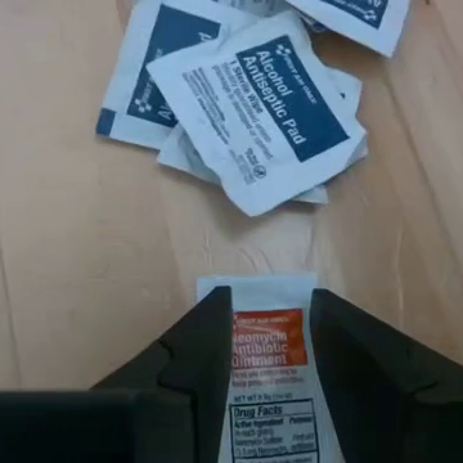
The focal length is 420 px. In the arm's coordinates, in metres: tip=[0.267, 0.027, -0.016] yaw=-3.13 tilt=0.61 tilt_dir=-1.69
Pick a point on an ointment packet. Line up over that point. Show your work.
Ointment packet: at (257, 354)
Where the gripper would land: (270, 302)
Offset right in the picture ≈ -0.003 m
Offset up in the picture ≈ -0.014 m
Picture right, in the arm's axes = (cos(yaw), sin(yaw)) = (cos(-3.13), sin(-3.13)) = (-1.000, -0.012)
Picture up, in the arm's axes = (-sin(yaw), cos(yaw)) = (0.012, -1.000)
Move = offset right · picture right + offset up · picture up = -0.003 · (-1.000, -0.012) + (-0.014) · (0.012, -1.000) = (0.003, 0.014) m
Target = tip + move = (0.267, 0.027) + (0.003, 0.014) = (0.270, 0.041) m
Distance to move = √(0.003² + 0.014²) = 0.014 m
Lined up before moving (within 0.02 m)? 0.014 < 0.02, so yes
